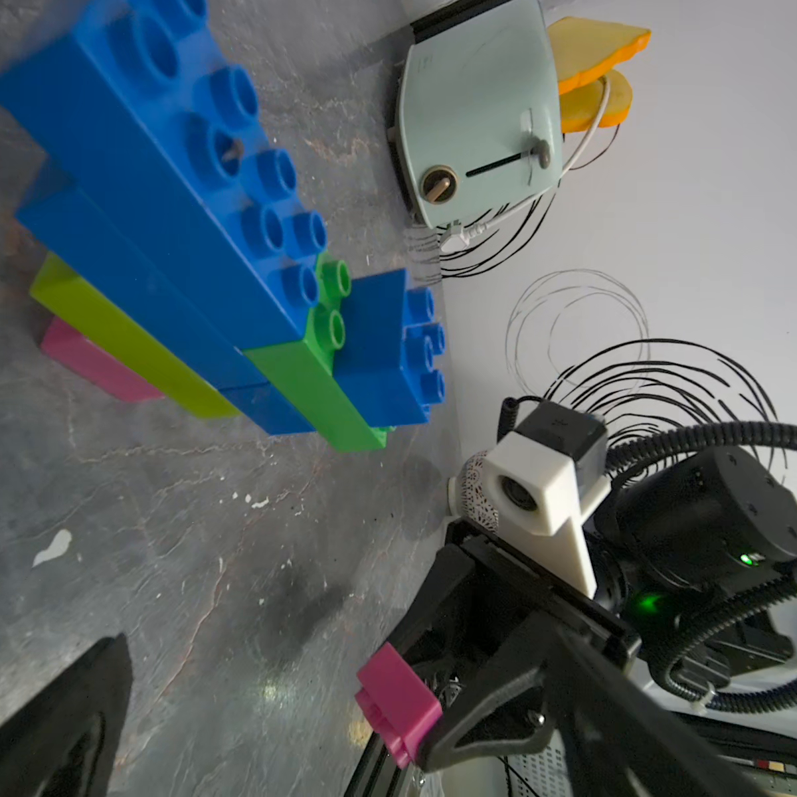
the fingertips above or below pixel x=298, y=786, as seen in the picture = above
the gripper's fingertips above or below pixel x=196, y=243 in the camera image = below
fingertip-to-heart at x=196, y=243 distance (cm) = 8.4
